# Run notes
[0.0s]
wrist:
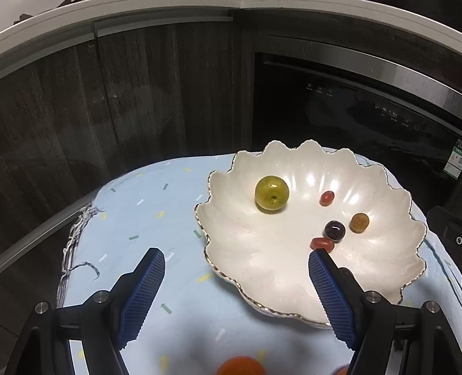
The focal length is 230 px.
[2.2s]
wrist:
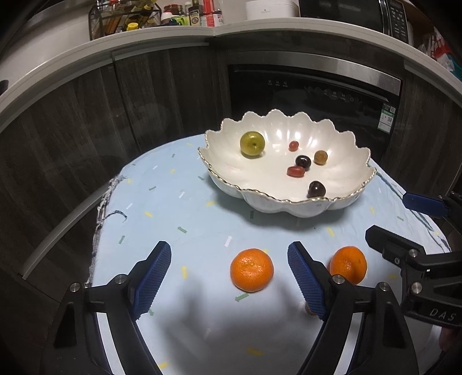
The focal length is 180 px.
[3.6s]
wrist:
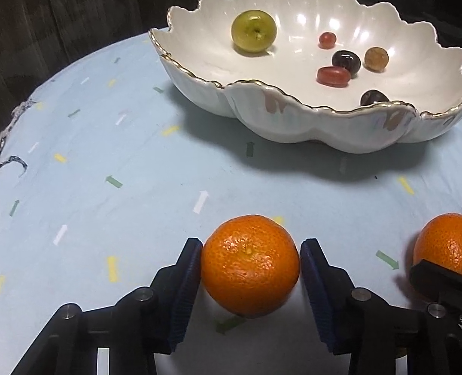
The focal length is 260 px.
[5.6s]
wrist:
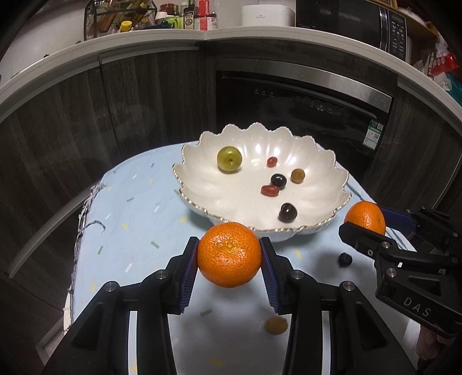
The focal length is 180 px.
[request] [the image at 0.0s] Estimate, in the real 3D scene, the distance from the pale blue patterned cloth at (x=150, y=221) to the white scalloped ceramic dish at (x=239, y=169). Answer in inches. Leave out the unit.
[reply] 5.9
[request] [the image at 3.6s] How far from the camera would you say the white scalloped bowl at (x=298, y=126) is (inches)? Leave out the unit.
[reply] 5.0
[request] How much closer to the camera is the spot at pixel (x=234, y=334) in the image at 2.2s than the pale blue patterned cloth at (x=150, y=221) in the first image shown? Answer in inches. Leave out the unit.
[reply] 7.3
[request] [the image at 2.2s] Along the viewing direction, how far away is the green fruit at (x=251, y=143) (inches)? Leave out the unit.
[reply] 12.3
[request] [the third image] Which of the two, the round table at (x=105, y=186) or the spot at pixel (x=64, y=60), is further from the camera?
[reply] spot at pixel (x=64, y=60)
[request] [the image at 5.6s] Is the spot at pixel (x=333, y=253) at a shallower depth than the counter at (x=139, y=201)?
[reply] Yes
